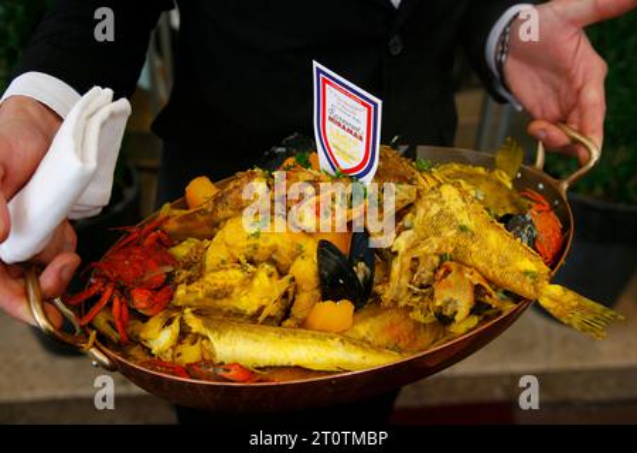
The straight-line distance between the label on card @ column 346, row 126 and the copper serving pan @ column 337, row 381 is 25.0 cm.
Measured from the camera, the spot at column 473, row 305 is 88.5 cm away.
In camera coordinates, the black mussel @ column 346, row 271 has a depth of 84.7 cm.
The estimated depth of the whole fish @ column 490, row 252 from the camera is 88.8 cm.
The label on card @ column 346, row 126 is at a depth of 90.5 cm.
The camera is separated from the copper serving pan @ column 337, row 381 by 82.0 cm.
